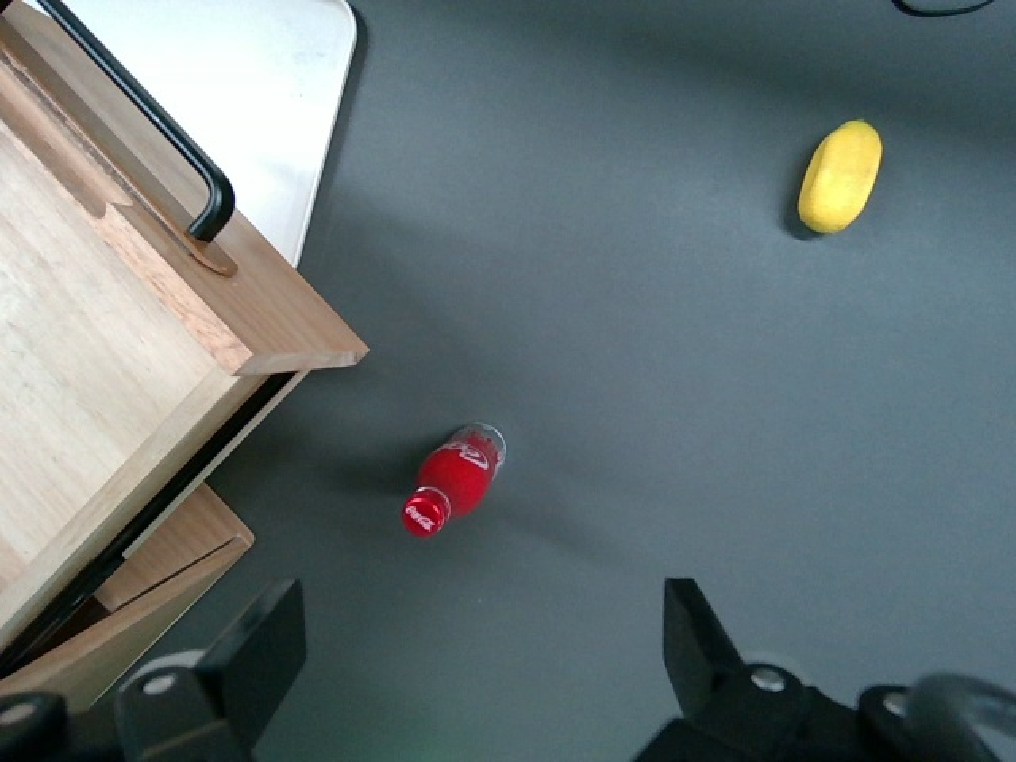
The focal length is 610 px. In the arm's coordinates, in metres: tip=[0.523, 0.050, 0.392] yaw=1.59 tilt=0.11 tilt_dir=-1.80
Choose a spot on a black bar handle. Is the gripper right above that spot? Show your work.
Black bar handle: at (216, 213)
Spot straight below the gripper: (556, 393)
Offset right in the image: about -0.153 m
Offset up in the image: about 0.124 m
Image right, in the arm's axes = (cos(yaw), sin(yaw)) = (cos(1.59), sin(1.59)) = (-0.019, 1.000)
Image up, in the arm's axes = (-sin(yaw), cos(yaw)) = (-1.000, -0.019)
Move = offset right * image right + offset up * image up = -0.153 * (-0.019, 1.000) + 0.124 * (-1.000, -0.019) = (-0.121, -0.155) m
Target = tip + move = (0.523, 0.050) + (-0.121, -0.155) = (0.402, -0.105) m
Distance to move = sqrt((-0.121)^2 + (-0.155)^2) = 0.197 m
Lined up (within 0.02 m)? 0.197 >= 0.02, so no
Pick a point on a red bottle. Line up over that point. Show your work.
Red bottle: at (456, 475)
Spot straight below the gripper: (556, 393)
Offset right in the image: about -0.066 m
Offset up in the image: about -0.043 m
Image right, in the arm's axes = (cos(yaw), sin(yaw)) = (cos(1.59), sin(1.59)) = (-0.019, 1.000)
Image up, in the arm's axes = (-sin(yaw), cos(yaw)) = (-1.000, -0.019)
Move = offset right * image right + offset up * image up = -0.066 * (-0.019, 1.000) + (-0.043) * (-1.000, -0.019) = (0.044, -0.065) m
Target = tip + move = (0.523, 0.050) + (0.044, -0.065) = (0.567, -0.015) m
Distance to move = sqrt(0.044^2 + (-0.065)^2) = 0.078 m
Lined up before moving (within 0.02 m)? 0.078 >= 0.02, so no
